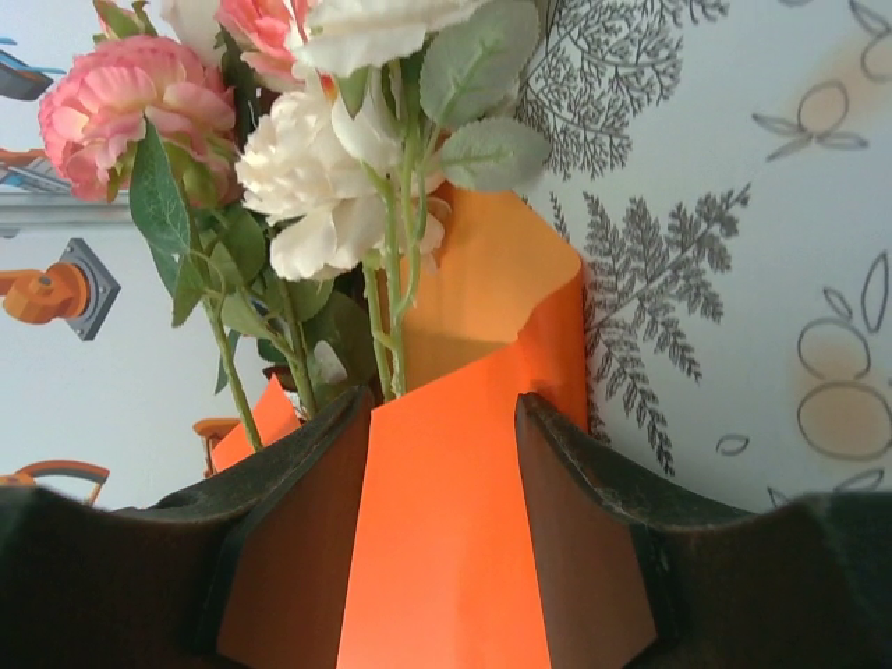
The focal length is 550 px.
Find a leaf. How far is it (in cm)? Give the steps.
Pixel: (494, 154)
Edge pixels: (441, 154), (547, 154)
Apparent size = 547 - 441 = 106 px
True size ≈ 2.9 cm
Depth = focal length × true size / apparent size = 550 × 2.9 / 106 = 15.0 cm
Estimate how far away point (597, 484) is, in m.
0.08
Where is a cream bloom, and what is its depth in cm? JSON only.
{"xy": [336, 55], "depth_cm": 12.9}
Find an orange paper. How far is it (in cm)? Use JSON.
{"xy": [443, 593], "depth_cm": 17.8}
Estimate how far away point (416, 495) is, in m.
0.18
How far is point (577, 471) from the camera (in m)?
0.09
